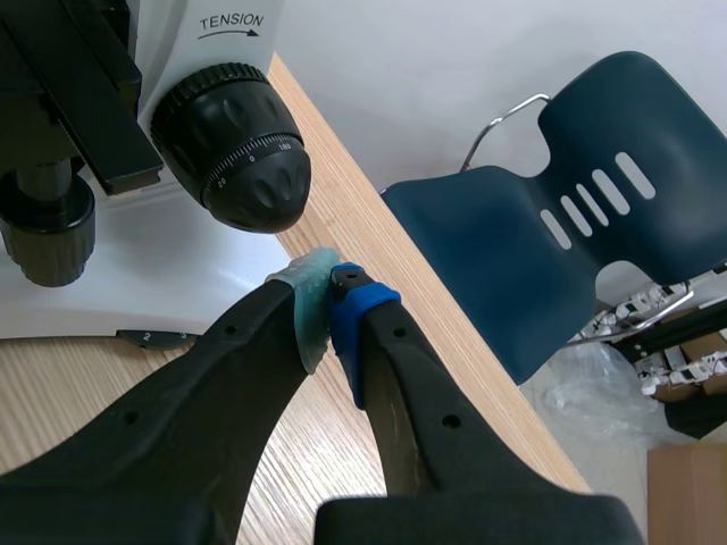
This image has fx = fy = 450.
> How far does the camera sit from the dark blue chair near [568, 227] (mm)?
1049 mm.
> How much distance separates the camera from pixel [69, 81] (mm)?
104 mm.
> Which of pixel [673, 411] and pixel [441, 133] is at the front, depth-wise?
Pixel [441, 133].
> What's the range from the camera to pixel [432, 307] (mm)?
372 mm.
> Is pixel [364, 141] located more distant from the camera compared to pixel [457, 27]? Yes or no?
Yes.
